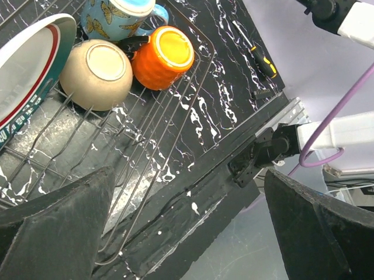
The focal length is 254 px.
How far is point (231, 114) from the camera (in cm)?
62.8
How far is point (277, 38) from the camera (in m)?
0.742
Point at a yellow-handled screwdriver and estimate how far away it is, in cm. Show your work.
Pixel: (260, 58)
Edges: (234, 19), (273, 76)
Span in the image = √((273 − 234)² + (76 − 19)²) = 69 px
True span ≈ 19.4 cm
Depth = focal length × true span ÷ span in the image = 254 × 19.4 ÷ 69 = 71.4 cm
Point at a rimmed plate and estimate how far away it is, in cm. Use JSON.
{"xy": [4, 94], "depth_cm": 29.8}
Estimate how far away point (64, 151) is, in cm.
39.8
